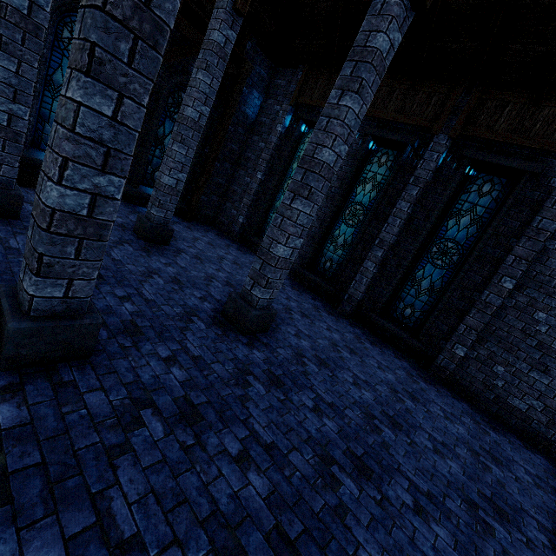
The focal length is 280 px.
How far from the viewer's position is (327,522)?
2.51 m

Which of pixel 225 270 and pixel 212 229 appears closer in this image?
pixel 225 270

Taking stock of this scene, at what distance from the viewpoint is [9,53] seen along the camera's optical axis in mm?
4184

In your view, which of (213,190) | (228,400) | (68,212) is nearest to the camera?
(68,212)

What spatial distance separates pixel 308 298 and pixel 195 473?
692cm

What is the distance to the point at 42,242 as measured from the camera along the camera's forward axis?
89.9 inches

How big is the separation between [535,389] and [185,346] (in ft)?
24.7

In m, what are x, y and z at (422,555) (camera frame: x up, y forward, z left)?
(-2.62, 2.62, -1.36)

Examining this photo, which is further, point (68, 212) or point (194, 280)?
point (194, 280)

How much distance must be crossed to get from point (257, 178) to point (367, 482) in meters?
10.7

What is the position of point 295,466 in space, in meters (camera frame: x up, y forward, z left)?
(-1.97, 2.90, -0.19)

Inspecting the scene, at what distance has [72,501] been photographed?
6.12ft

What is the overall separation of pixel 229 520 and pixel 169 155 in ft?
22.9

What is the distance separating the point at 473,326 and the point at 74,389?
7.96 meters

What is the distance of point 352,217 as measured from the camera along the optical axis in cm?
945

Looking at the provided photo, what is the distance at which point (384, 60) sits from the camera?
13.3ft

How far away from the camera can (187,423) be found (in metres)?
2.80

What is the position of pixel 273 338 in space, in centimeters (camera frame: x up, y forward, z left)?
(-116, 534, 9)

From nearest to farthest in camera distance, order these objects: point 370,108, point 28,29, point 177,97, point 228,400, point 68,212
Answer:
point 68,212 → point 228,400 → point 28,29 → point 370,108 → point 177,97

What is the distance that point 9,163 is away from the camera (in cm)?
474

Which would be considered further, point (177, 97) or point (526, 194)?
point (177, 97)

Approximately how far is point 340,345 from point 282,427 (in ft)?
11.6

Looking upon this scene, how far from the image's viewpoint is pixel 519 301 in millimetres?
6422
